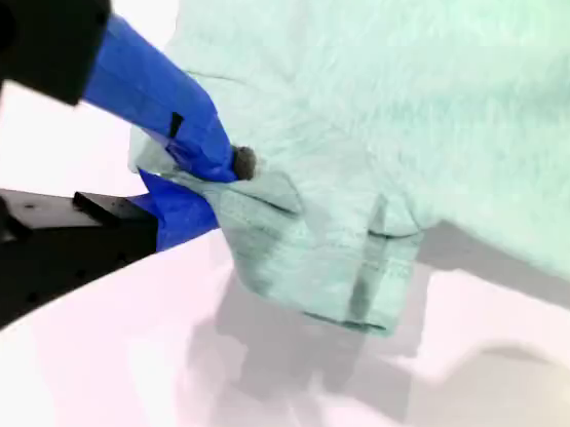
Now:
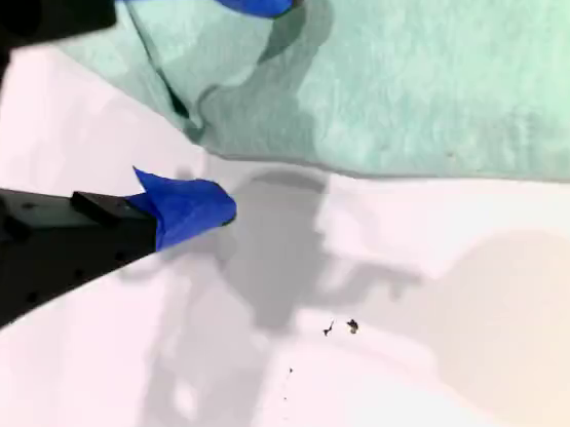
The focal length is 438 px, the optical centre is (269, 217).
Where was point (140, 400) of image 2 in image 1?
out of view
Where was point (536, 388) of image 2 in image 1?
out of view
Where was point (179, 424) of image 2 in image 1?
out of view
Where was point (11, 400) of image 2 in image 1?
out of view
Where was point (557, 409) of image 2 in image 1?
out of view
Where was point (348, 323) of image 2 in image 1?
out of view
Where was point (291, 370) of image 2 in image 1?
out of view
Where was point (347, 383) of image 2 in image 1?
out of view
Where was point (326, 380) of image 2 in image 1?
out of view
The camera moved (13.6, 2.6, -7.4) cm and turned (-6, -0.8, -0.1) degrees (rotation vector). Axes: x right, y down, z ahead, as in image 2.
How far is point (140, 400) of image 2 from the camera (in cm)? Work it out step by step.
Same point in image 1: out of view, so can't triangulate
Depth: about 15.7 cm
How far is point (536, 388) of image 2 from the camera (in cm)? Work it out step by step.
Same point in image 1: out of view, so can't triangulate
Depth: about 8.0 cm
